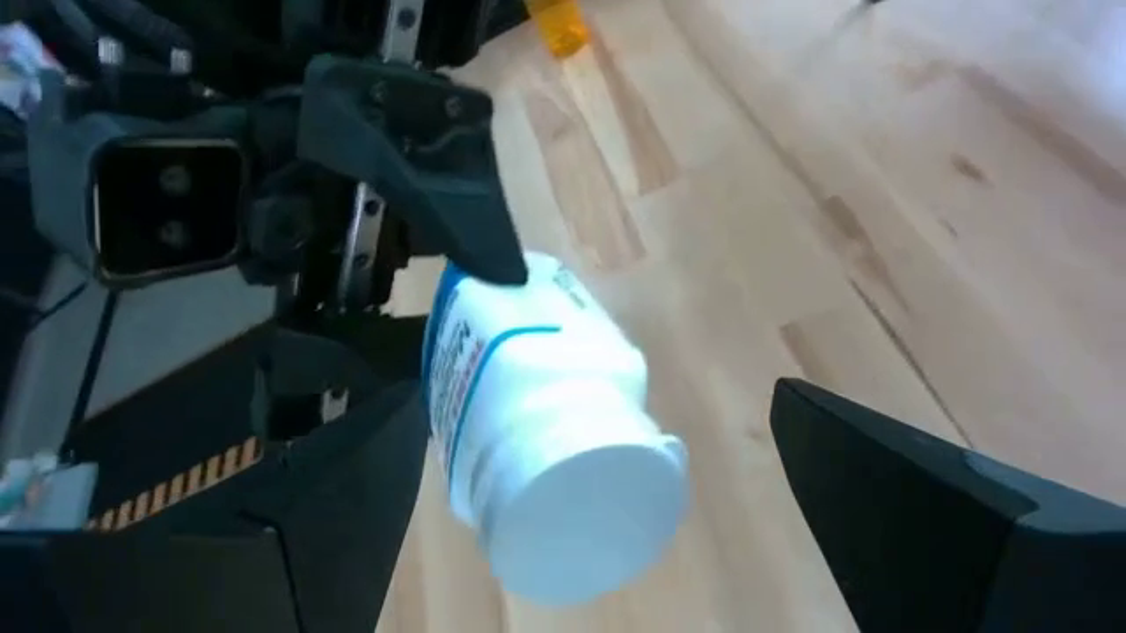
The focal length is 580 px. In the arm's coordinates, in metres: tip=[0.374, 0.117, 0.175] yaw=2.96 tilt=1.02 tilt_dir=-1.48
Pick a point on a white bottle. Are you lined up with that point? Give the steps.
White bottle: pixel (565, 465)
Spot straight below the gripper: (615, 414)
Offset right in the image ~ -0.008 m
Offset up in the image ~ -0.010 m
Image right, in the arm's axes = (cos(yaw), sin(yaw)) = (cos(2.96), sin(2.96)) = (-0.984, 0.181)
Image up, in the arm's axes = (-sin(yaw), cos(yaw)) = (-0.181, -0.984)
Move = offset right * image right + offset up * image up = -0.008 * (-0.984, 0.181) + (-0.010) * (-0.181, -0.984) = (0.010, 0.008) m
Goal = tip + move = (0.374, 0.117) + (0.010, 0.008) = (0.384, 0.125) m
Distance to move = sqrt(0.010**2 + 0.008**2) = 0.013 m
Lined up (within 0.02 m)? 0.013 < 0.02, so yes
